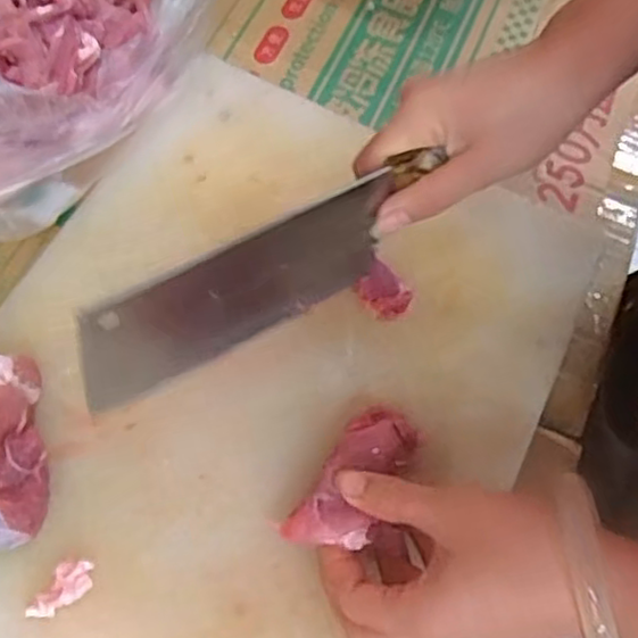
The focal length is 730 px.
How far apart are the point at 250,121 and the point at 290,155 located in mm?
39

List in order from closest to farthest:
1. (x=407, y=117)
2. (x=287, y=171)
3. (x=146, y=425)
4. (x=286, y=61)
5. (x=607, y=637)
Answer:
(x=607, y=637) < (x=407, y=117) < (x=146, y=425) < (x=287, y=171) < (x=286, y=61)

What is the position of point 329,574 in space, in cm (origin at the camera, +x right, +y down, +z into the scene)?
(0.2, 12.3, 37.9)

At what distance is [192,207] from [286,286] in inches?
5.37

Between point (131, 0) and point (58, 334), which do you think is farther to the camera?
point (131, 0)

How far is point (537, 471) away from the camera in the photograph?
449 millimetres

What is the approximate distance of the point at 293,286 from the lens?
1.272ft

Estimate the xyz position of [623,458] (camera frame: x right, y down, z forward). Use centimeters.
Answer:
(16.3, 7.4, 44.8)

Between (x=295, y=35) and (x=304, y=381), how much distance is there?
0.959 ft

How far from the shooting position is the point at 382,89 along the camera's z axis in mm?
560

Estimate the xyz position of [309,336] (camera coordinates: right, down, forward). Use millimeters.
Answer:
(-7, 9, 456)

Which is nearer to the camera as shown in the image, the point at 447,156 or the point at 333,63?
the point at 447,156

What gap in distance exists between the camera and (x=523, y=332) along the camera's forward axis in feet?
1.577

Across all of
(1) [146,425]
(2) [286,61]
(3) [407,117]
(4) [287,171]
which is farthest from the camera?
(2) [286,61]

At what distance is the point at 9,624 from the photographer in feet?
1.215

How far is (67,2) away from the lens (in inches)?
17.50

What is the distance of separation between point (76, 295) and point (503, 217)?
279 millimetres

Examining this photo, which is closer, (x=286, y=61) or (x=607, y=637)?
(x=607, y=637)

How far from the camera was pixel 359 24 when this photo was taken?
58.3 cm

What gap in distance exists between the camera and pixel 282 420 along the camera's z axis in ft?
1.425

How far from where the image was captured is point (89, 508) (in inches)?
15.78

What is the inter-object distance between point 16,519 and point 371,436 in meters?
0.187

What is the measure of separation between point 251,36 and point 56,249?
24.3 centimetres
